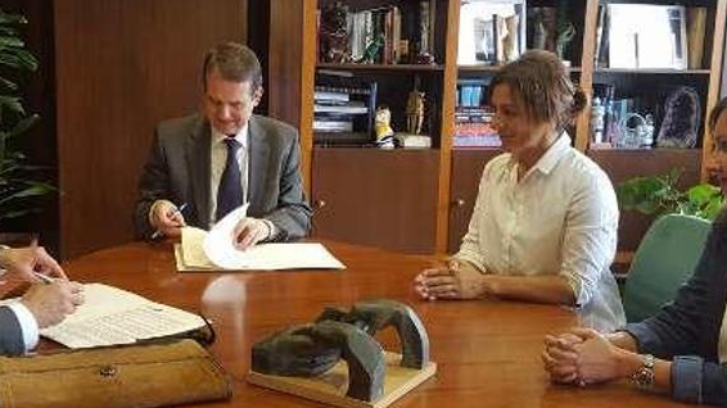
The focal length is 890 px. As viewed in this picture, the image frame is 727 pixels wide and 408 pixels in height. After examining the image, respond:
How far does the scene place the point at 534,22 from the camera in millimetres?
3935

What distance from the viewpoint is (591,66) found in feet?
12.7

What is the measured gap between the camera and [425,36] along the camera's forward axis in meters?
3.83

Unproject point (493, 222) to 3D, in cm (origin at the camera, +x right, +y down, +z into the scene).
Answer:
(32, 5, 222)

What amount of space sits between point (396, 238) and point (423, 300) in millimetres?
1931

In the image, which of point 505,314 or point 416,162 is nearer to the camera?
point 505,314

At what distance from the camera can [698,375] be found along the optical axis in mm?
1371

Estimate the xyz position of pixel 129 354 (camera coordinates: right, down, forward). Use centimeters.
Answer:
(-35, 23, 133)

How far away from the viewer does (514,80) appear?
2.05 metres

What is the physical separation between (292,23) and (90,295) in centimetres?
198

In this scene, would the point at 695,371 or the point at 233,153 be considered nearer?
the point at 695,371

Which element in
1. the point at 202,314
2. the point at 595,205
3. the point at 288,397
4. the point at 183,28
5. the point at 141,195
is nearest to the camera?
the point at 288,397

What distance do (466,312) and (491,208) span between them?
489 millimetres

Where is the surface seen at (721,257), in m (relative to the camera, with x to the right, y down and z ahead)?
(0.67, 0.10, 1.67)

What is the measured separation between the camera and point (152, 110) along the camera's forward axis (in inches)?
135

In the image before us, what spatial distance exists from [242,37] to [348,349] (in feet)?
7.92

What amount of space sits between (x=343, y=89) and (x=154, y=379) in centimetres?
264

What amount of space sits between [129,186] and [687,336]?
7.73ft

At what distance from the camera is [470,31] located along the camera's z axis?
3817 mm

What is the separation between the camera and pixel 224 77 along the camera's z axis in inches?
98.4

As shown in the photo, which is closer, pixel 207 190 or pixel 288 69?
pixel 207 190

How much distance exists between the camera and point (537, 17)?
393 centimetres

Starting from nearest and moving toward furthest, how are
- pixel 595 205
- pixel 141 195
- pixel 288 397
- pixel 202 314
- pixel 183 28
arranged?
1. pixel 288 397
2. pixel 202 314
3. pixel 595 205
4. pixel 141 195
5. pixel 183 28
